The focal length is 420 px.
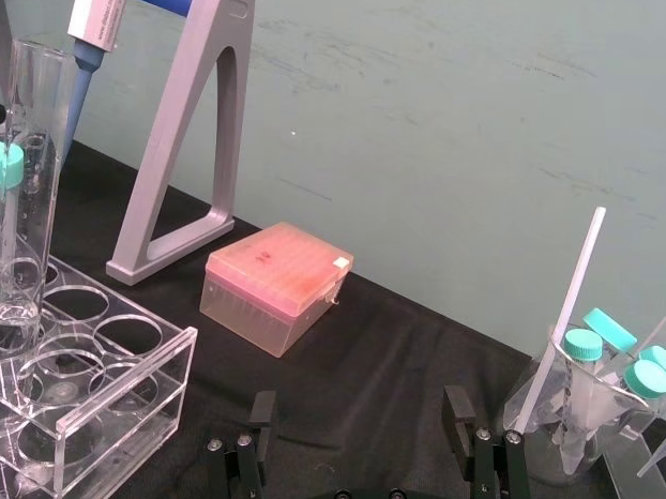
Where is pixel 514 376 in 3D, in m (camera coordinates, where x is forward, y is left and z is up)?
(0.407, -0.177, -0.124)

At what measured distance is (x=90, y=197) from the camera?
17.77 inches

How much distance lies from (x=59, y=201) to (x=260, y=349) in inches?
10.70

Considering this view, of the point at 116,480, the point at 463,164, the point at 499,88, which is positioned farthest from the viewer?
the point at 463,164

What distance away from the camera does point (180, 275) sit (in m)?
0.377

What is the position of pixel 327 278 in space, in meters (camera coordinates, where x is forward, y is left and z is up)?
(0.351, 0.005, -0.024)

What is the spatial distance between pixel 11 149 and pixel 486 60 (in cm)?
62.7

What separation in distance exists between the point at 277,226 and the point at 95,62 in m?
0.194

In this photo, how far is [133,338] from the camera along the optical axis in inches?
11.29

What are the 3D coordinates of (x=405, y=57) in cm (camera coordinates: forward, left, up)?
(65.1, -11.2, 29.7)

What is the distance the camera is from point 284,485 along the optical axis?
23.8cm

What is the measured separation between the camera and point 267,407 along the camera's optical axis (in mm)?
152

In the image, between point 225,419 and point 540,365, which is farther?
point 540,365

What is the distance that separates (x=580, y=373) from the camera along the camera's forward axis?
271 mm

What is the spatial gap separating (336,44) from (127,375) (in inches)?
25.04

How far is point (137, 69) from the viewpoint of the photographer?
0.803 metres

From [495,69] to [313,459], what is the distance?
590mm

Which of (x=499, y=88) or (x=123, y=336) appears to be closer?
(x=123, y=336)

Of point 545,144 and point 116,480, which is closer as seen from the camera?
point 116,480

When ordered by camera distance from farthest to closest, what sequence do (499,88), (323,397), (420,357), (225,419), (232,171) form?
1. (499,88)
2. (232,171)
3. (420,357)
4. (323,397)
5. (225,419)

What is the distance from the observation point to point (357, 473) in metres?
0.259

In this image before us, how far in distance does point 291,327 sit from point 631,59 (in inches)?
23.27

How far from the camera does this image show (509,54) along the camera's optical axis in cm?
60.5
